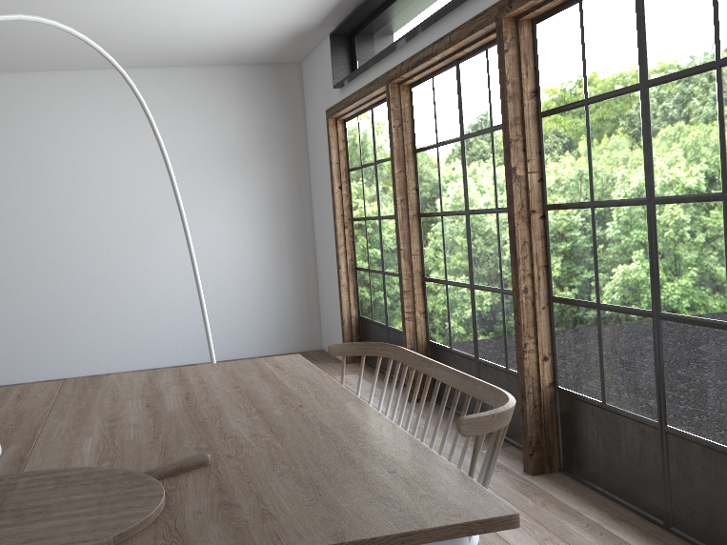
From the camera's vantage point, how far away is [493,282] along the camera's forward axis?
15.3 ft

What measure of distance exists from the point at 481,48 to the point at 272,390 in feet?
8.35

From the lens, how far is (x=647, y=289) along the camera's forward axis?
3291 millimetres

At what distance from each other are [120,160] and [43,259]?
1160 millimetres

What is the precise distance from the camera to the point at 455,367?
5323 mm

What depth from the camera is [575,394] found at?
3.89 metres

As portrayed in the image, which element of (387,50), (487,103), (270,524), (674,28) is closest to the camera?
(270,524)

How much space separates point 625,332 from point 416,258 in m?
2.40

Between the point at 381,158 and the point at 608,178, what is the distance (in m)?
3.13

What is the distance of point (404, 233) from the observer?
225 inches

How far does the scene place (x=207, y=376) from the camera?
3093 mm

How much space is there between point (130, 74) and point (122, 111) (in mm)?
356

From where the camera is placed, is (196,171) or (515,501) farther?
(196,171)

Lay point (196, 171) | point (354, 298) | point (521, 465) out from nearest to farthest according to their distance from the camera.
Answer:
point (521, 465) → point (354, 298) → point (196, 171)

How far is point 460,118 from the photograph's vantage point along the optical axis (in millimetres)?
4888

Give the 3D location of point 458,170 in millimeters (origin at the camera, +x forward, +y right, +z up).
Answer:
(4992, 558, 605)

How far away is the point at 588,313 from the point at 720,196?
3.30ft

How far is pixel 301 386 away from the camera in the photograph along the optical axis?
2.80 meters

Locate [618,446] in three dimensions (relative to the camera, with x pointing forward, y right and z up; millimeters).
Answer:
(3588, 1068, -727)

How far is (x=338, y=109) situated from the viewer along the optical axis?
6.97 metres

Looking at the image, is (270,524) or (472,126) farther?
(472,126)

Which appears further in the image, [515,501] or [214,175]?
[214,175]

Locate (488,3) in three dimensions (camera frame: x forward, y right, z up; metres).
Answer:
(4.07, 0.60, 1.30)
